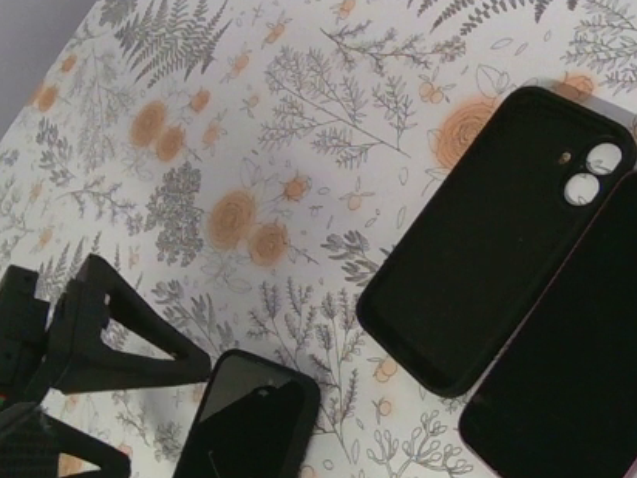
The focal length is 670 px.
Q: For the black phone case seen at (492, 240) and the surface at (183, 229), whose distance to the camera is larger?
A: the surface at (183, 229)
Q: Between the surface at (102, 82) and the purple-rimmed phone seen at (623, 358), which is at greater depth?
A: the surface at (102, 82)
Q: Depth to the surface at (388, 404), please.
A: approx. 0.330 m
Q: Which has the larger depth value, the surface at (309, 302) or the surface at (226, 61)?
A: the surface at (226, 61)
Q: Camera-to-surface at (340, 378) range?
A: approx. 0.352 m
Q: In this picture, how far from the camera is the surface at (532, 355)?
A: approx. 0.286 m
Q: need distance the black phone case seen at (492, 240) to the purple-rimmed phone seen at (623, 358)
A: approx. 0.083 m
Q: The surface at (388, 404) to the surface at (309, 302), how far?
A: approx. 0.079 m
